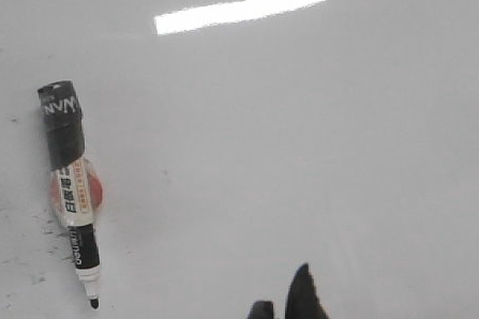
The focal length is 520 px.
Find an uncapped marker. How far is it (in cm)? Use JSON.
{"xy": [72, 190], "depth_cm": 30.4}
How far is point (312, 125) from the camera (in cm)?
36.0
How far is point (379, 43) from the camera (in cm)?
35.4
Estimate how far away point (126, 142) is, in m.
0.329
